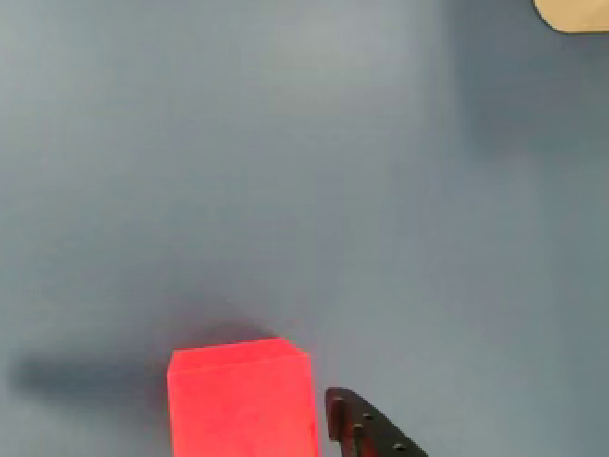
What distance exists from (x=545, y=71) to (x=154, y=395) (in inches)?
6.10

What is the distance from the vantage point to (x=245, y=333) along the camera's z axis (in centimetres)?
18.4

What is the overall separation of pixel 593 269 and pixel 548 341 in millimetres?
27

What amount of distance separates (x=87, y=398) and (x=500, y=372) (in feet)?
0.406

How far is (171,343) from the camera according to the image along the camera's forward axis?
0.180 m

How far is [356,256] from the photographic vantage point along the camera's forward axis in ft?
0.636

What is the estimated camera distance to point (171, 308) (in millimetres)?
181

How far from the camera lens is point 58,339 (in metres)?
0.174

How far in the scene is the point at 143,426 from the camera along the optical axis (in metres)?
0.177

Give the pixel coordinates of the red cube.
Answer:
[247, 428]

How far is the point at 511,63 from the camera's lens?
8.22 inches

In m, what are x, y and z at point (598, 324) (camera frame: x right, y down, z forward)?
(0.092, 0.030, 0.208)

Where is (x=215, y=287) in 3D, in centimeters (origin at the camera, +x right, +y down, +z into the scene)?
(-2.6, 1.7, 18.4)

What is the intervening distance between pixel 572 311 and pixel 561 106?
0.211ft

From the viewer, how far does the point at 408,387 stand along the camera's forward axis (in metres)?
0.194
